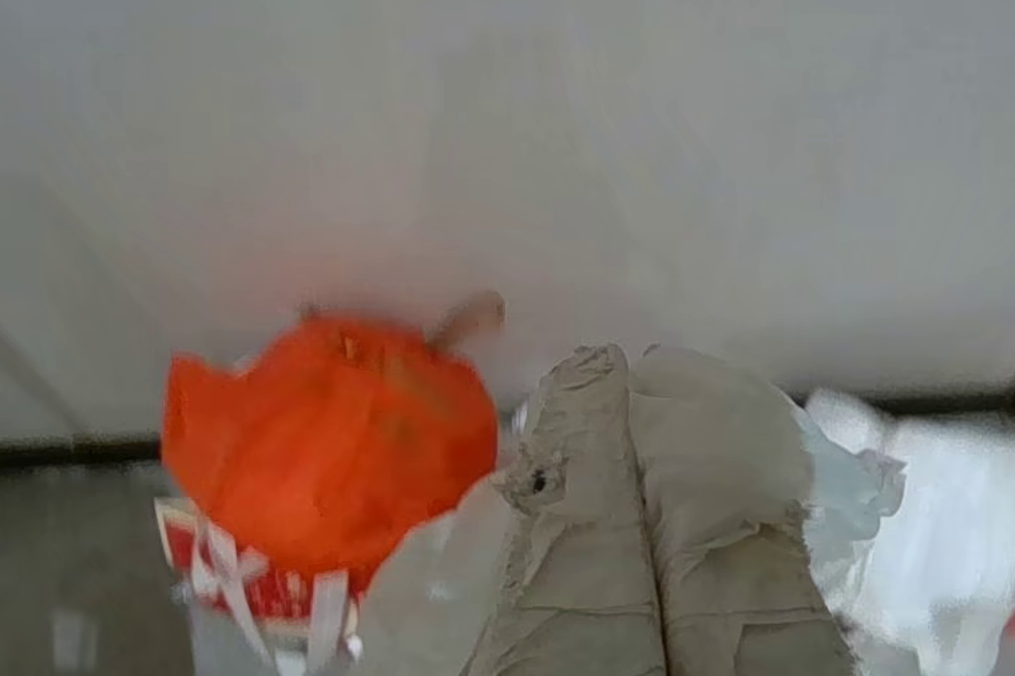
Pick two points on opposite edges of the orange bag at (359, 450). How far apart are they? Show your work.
Actual size ~ 22.8 cm
Edges: (195, 502), (494, 408)
Apparent size = sqrt((494 - 195)**2 + (502 - 408)**2) = 313 px
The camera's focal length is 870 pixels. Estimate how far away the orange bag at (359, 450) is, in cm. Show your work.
Depth = focal length * actual size / apparent size = 870 * 22.8 / 313 = 63.4 cm
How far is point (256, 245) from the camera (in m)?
0.634
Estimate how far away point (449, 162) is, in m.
0.570
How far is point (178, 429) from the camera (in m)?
0.605
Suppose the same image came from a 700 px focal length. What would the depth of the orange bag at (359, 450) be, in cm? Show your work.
Depth = focal length * actual size / apparent size = 700 * 22.8 / 313 = 51.0 cm
